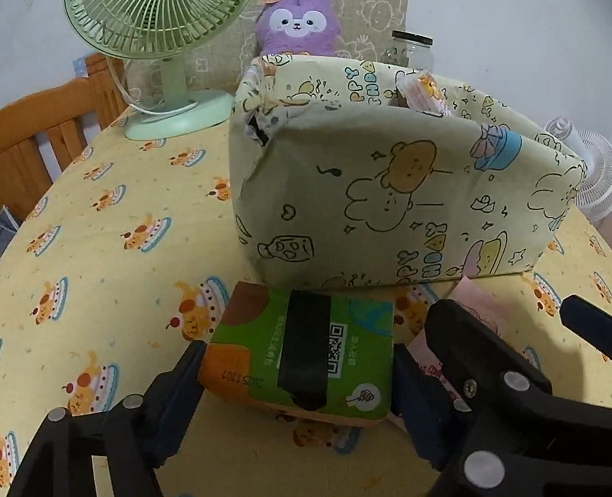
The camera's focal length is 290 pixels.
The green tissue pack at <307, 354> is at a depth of 9.7 cm.
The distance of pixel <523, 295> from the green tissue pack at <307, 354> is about 16.0 cm.
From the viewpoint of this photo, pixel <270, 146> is 8.1 cm away.
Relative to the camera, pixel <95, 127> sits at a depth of 45.9 cm.
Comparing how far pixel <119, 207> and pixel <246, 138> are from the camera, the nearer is pixel <246, 138>.
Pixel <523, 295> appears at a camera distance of 15.3 cm.
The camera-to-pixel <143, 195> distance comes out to 21.1 cm.
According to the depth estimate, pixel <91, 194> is 21.7 cm from the camera.
